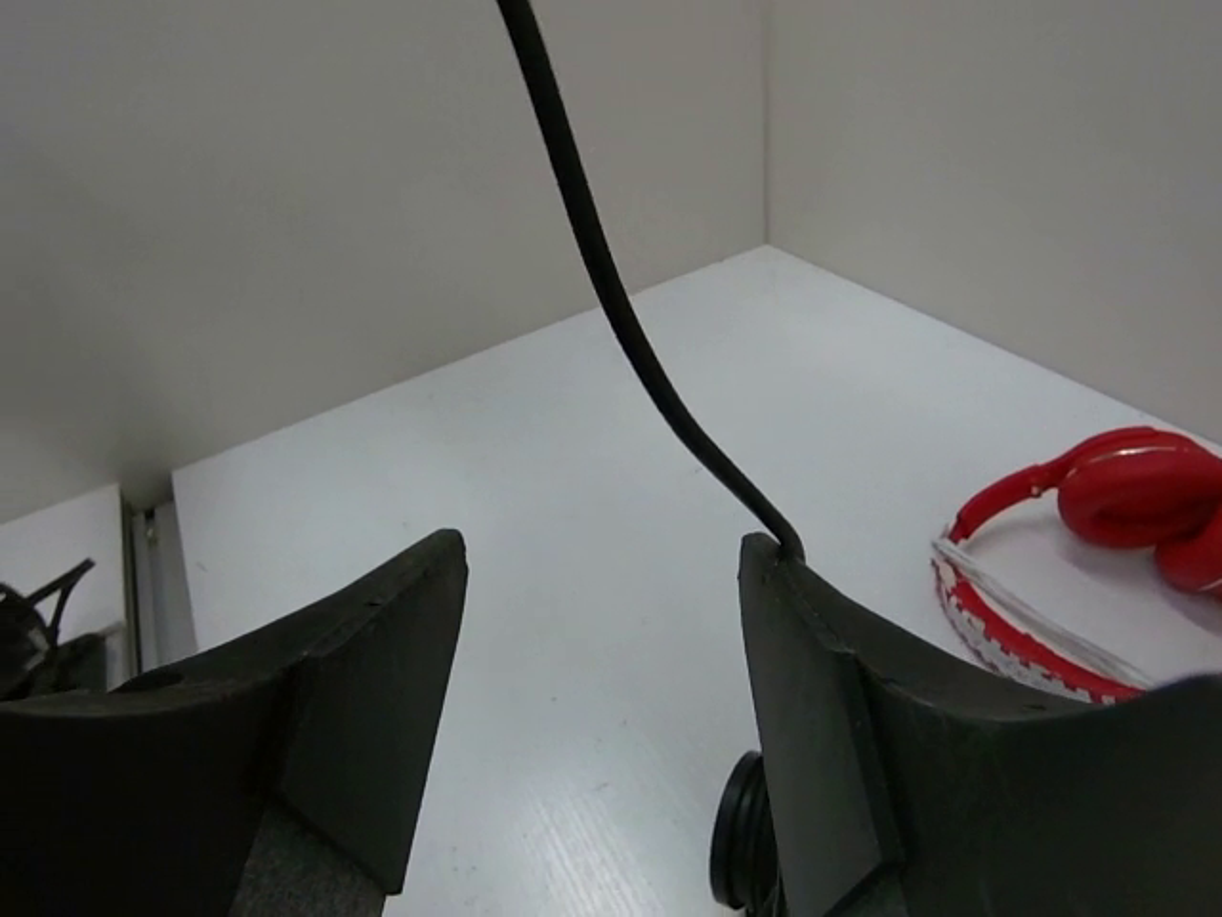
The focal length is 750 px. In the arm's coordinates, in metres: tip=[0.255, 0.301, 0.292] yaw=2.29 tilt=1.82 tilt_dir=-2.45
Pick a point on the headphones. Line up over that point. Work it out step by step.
Headphones: at (1135, 486)
Spot straight below the gripper: below the image
Offset right in the image ≈ 0.275 m
Offset up in the image ≈ 0.229 m
Image right, in the arm's axes = (cos(yaw), sin(yaw)) = (cos(2.29), sin(2.29)) = (-0.659, 0.752)
Image up, in the arm's axes = (-sin(yaw), cos(yaw)) = (-0.752, -0.659)
Move = offset right × image right + offset up × image up = 0.275 × (-0.659, 0.752) + 0.229 × (-0.752, -0.659) = (-0.353, 0.056) m
Goal = tip + move = (0.255, 0.301) + (-0.353, 0.056) = (-0.098, 0.357) m
Length of the move = √((-0.353)² + 0.056²) = 0.357 m
Already lined up (within 0.02 m)? 0.357 ≥ 0.02, so no
